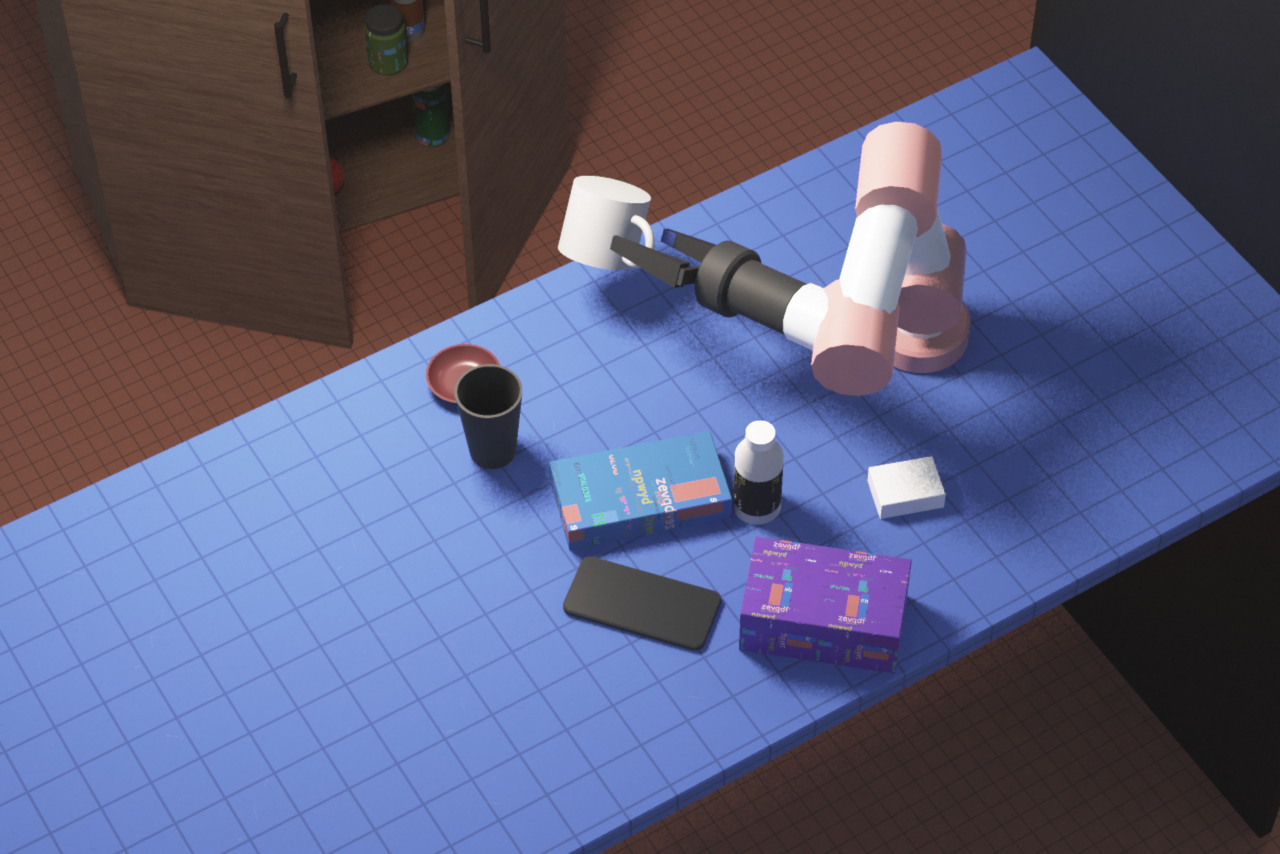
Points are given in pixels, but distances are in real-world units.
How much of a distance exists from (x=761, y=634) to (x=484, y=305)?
1.808 ft

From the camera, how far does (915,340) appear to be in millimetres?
3181

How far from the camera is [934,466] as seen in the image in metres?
3.09

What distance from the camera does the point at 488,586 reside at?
302.8cm

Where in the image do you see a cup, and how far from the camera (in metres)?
[490,413], 3.126 metres

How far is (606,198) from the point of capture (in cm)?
313.1

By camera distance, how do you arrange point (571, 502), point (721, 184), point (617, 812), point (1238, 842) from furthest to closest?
point (721, 184) → point (1238, 842) → point (571, 502) → point (617, 812)

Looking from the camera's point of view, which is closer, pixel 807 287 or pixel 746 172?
pixel 807 287

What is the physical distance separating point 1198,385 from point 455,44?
1.25 meters

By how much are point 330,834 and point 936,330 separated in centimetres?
85.2

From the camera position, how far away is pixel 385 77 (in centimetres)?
439.0

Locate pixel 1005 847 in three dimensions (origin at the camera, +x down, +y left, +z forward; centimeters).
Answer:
(55.9, -48.6, 388.1)

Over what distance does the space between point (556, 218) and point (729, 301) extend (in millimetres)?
1526

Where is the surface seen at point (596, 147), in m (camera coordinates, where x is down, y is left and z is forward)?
(-0.446, 0.069, 4.654)

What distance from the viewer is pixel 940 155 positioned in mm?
3045

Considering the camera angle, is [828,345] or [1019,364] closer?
[828,345]

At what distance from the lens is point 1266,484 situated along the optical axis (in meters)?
3.12

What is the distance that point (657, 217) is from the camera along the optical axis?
14.970 ft

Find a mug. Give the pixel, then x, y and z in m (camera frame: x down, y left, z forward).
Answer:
[603,221], at (-0.221, 0.039, 3.139)
